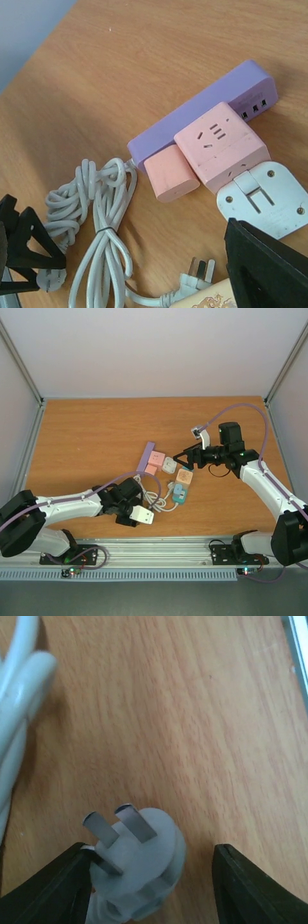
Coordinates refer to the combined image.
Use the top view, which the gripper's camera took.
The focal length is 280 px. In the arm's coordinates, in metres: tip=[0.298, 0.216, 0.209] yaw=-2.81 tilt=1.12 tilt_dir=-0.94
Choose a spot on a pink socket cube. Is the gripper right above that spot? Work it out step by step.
Pink socket cube: at (217, 143)
Spot straight below the gripper: (236, 284)
Offset right in the image ≈ 0.020 m (as if seen from straight overhead; perspective puts the point's pixel left of the landing spot)
Offset up in the image ≈ 0.104 m
Image right, in the arm's axes = (cos(yaw), sin(yaw)) = (cos(-2.81), sin(-2.81)) = (-0.946, -0.326)
Image up, in the arm's axes = (-sin(yaw), cos(yaw)) = (0.326, -0.946)
Move = offset right · image right + offset up · image up = 0.020 · (-0.946, -0.326) + 0.104 · (0.326, -0.946) = (0.015, -0.105) m
Target = tip + move = (0.298, 0.216) + (0.015, -0.105) = (0.313, 0.111) m
Distance to move = √(0.015² + (-0.105)²) = 0.106 m
Lined up (within 0.02 m)? 0.106 ≥ 0.02, so no
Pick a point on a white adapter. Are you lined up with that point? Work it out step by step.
White adapter: at (266, 199)
Spot straight below the gripper: (236, 284)
Offset right in the image ≈ 0.043 m
Offset up in the image ≈ 0.058 m
Image right, in the arm's axes = (cos(yaw), sin(yaw)) = (cos(-2.81), sin(-2.81)) = (-0.946, -0.326)
Image up, in the arm's axes = (-sin(yaw), cos(yaw)) = (0.326, -0.946)
Move = offset right · image right + offset up · image up = 0.043 · (-0.946, -0.326) + 0.058 · (0.326, -0.946) = (-0.022, -0.069) m
Target = tip + move = (0.298, 0.216) + (-0.022, -0.069) = (0.276, 0.147) m
Distance to move = √((-0.022)² + (-0.069)²) = 0.072 m
Lined up (within 0.02 m)? 0.072 ≥ 0.02, so no
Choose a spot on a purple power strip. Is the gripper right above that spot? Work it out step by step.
Purple power strip: at (200, 110)
Spot straight below the gripper: (236, 284)
Offset right in the image ≈ 0.010 m (as if seen from straight overhead; perspective puts the point's pixel left of the landing spot)
Offset up in the image ≈ 0.149 m
Image right, in the arm's axes = (cos(yaw), sin(yaw)) = (cos(-2.81), sin(-2.81)) = (-0.946, -0.326)
Image up, in the arm's axes = (-sin(yaw), cos(yaw)) = (0.326, -0.946)
Move = offset right · image right + offset up · image up = 0.010 · (-0.946, -0.326) + 0.149 · (0.326, -0.946) = (0.039, -0.144) m
Target = tip + move = (0.298, 0.216) + (0.039, -0.144) = (0.337, 0.072) m
Distance to move = √(0.039² + (-0.144)²) = 0.149 m
Lined up (within 0.02 m)? 0.149 ≥ 0.02, so no
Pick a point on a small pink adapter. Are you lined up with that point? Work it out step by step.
Small pink adapter: at (170, 174)
Spot straight below the gripper: (236, 284)
Offset right in the image ≈ -0.031 m
Offset up in the image ≈ 0.092 m
Image right, in the arm's axes = (cos(yaw), sin(yaw)) = (cos(-2.81), sin(-2.81)) = (-0.946, -0.326)
Image up, in the arm's axes = (-sin(yaw), cos(yaw)) = (0.326, -0.946)
Move = offset right · image right + offset up · image up = -0.031 · (-0.946, -0.326) + 0.092 · (0.326, -0.946) = (0.059, -0.077) m
Target = tip + move = (0.298, 0.216) + (0.059, -0.077) = (0.357, 0.139) m
Distance to move = √(0.059² + (-0.077)²) = 0.097 m
Lined up (within 0.02 m)? 0.097 ≥ 0.02, so no
